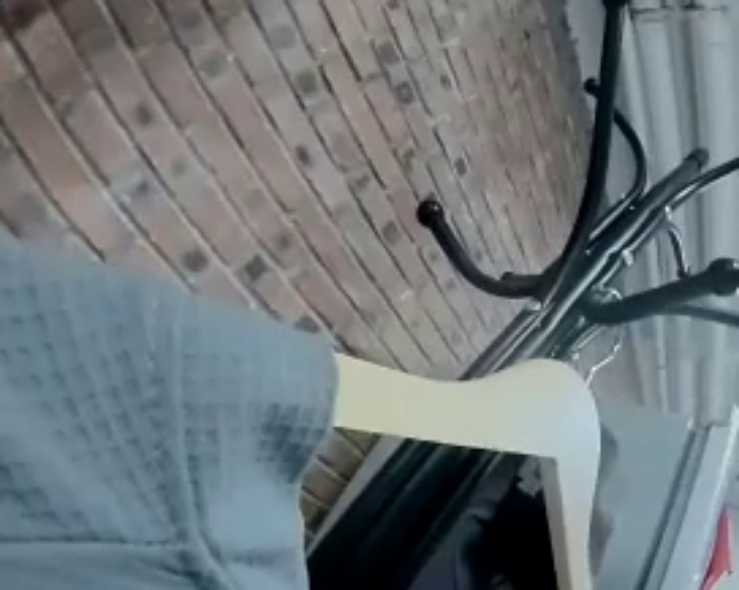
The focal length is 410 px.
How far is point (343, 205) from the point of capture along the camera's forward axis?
2.521 feet

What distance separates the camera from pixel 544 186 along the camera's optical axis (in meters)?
1.124

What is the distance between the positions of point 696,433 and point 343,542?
47.4cm

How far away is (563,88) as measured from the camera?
3.745 feet

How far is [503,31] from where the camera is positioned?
0.968m

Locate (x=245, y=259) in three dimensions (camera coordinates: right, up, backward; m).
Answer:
(-0.185, 0.055, -0.676)

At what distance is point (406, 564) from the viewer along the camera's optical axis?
0.662 feet

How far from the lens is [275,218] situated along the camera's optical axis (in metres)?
0.699

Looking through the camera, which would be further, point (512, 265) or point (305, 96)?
point (512, 265)

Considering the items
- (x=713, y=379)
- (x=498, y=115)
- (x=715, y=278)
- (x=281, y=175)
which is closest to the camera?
(x=715, y=278)

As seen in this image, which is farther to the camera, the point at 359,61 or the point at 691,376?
the point at 691,376

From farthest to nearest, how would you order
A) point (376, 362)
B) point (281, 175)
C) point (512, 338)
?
1. point (376, 362)
2. point (281, 175)
3. point (512, 338)

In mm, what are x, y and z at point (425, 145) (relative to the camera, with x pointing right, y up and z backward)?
(98, 305, -861)

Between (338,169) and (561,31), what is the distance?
2.958 feet

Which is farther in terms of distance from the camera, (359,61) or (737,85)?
(737,85)

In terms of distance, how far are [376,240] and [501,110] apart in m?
0.491

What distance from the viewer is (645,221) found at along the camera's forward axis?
1.117 feet

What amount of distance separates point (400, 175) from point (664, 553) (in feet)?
2.553

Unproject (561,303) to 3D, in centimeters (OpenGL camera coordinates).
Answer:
(13.3, -0.2, -27.3)

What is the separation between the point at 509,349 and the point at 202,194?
52.8cm

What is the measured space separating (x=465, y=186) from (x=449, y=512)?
0.829 m

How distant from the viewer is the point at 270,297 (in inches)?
27.57

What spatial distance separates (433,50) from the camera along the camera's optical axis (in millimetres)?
850
